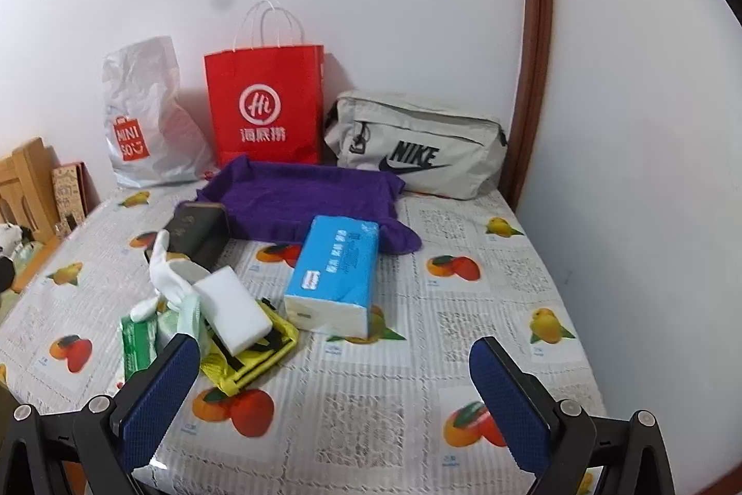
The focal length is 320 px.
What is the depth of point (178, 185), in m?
0.631
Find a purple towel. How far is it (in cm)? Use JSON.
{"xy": [272, 200], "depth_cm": 57.1}
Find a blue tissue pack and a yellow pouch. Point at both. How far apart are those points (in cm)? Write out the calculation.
Blue tissue pack: pixel (329, 289), depth ≈ 32.6 cm
Yellow pouch: pixel (229, 371), depth ≈ 28.3 cm
Gap across the image ≈ 12.5 cm
Depth gap = 32.6 - 28.3 = 4.3 cm
Distance = √(gap across the image² + depth gap²) = √(12.5² + 4.3²) = 13.2 cm
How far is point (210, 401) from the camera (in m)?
0.273
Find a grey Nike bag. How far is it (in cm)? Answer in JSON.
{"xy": [442, 149], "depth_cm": 56.8}
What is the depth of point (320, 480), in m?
0.217
